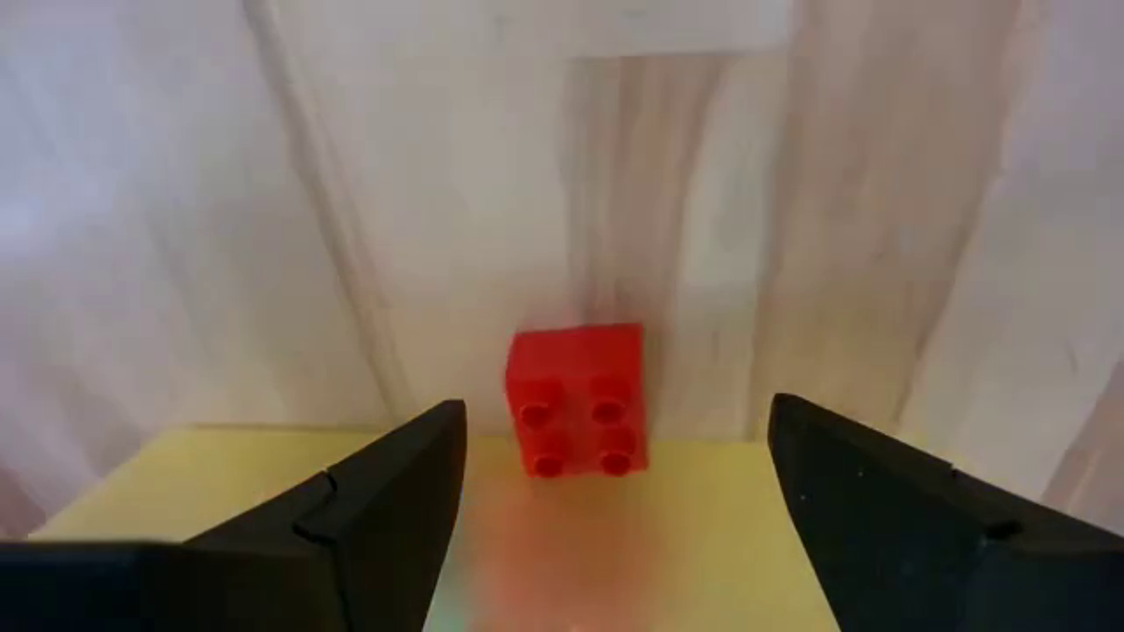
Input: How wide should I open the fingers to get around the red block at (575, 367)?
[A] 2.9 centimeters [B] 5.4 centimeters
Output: [A]
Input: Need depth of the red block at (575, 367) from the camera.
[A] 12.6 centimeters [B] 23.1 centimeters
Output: [A]
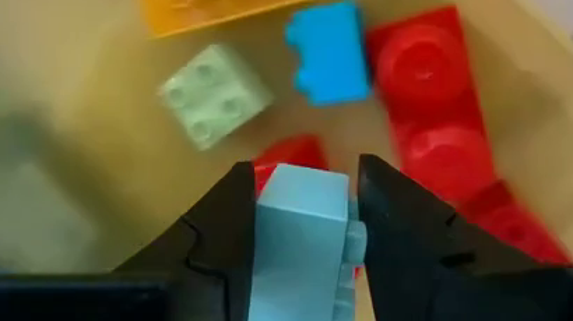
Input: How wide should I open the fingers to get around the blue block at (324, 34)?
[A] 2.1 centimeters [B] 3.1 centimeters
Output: [A]
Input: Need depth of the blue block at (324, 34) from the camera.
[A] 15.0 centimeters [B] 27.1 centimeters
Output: [A]
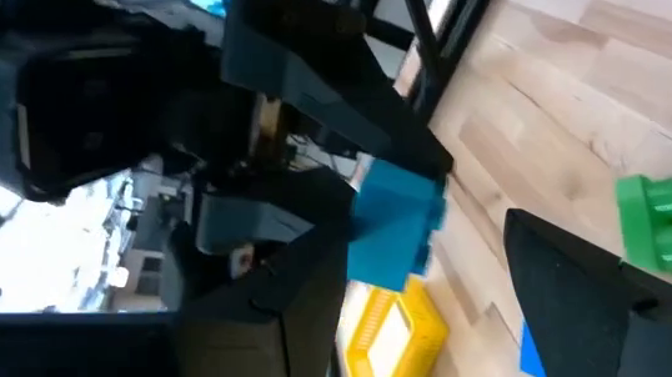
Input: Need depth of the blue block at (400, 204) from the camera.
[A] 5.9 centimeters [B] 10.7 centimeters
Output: [B]
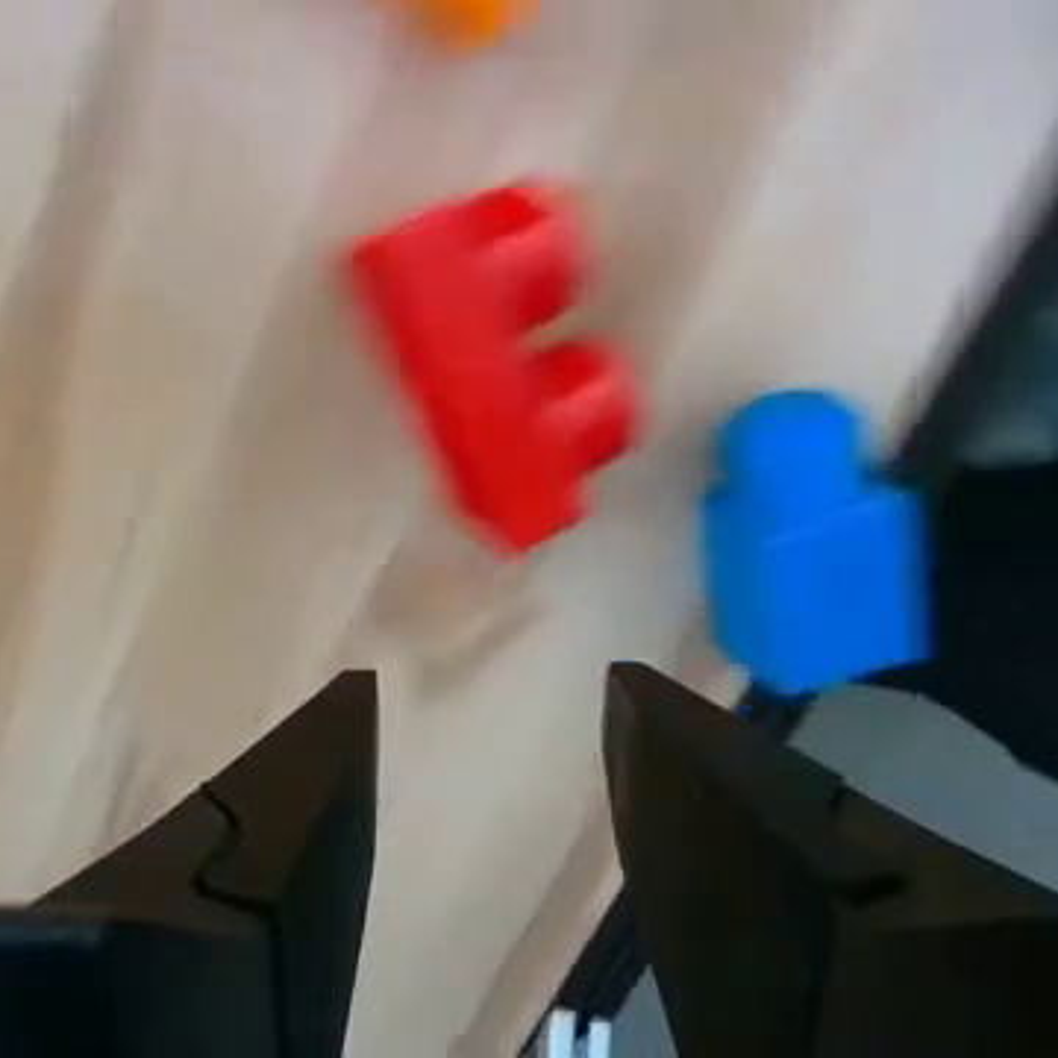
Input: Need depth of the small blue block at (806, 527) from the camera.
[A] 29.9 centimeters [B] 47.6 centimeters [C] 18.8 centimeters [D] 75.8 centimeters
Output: [C]
